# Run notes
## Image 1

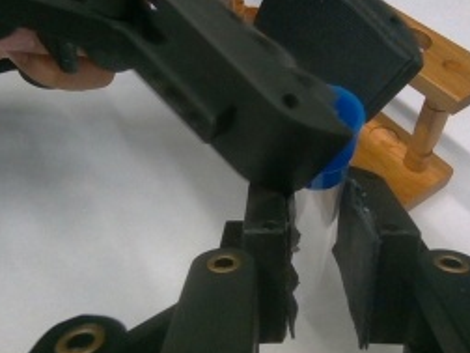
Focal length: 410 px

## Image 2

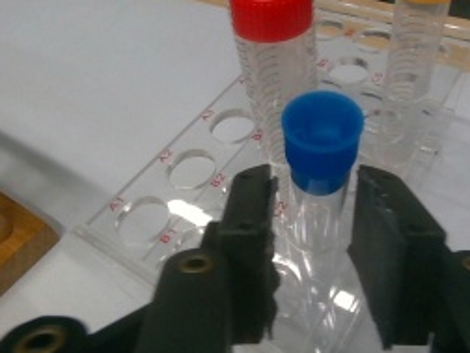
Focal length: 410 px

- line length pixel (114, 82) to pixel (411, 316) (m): 0.28
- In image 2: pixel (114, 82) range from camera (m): 0.31
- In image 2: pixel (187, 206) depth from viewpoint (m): 0.13
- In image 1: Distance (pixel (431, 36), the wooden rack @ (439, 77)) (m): 0.03
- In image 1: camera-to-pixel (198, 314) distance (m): 0.06
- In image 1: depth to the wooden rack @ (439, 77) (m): 0.18
